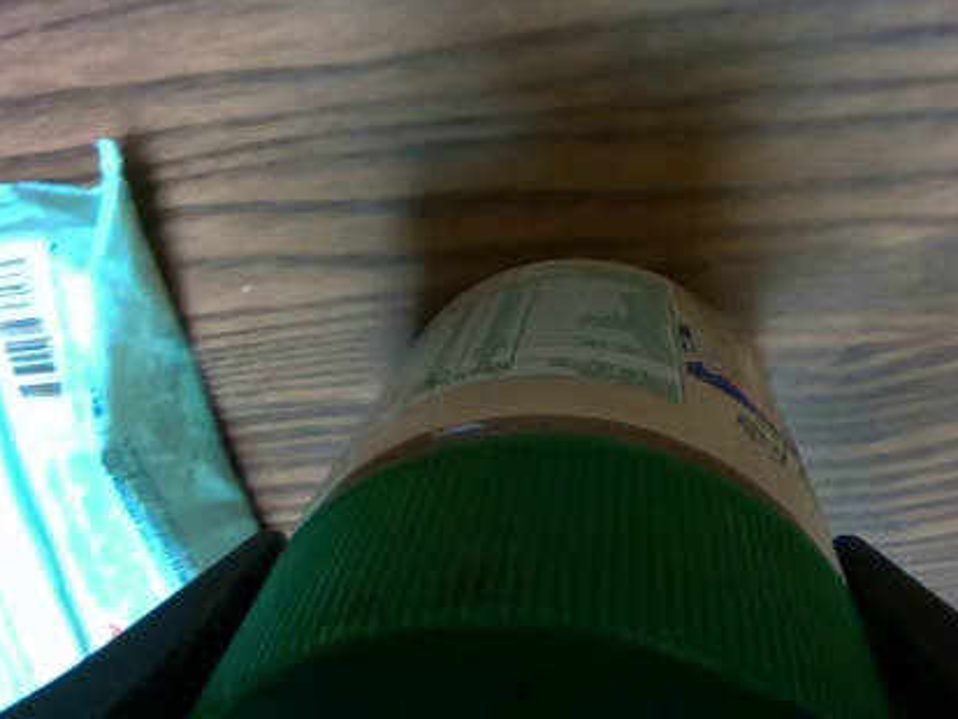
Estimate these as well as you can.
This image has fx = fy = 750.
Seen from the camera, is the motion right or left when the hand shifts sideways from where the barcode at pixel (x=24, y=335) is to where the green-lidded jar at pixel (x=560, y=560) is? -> right
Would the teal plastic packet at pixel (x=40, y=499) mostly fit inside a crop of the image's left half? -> yes
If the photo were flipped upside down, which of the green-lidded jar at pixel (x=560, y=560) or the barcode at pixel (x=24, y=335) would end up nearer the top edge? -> the green-lidded jar
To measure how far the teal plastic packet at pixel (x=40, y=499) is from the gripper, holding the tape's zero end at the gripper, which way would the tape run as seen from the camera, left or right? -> left
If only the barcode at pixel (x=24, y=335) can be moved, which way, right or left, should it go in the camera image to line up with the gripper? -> right
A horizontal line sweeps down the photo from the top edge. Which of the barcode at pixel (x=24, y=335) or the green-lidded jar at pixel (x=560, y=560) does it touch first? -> the barcode
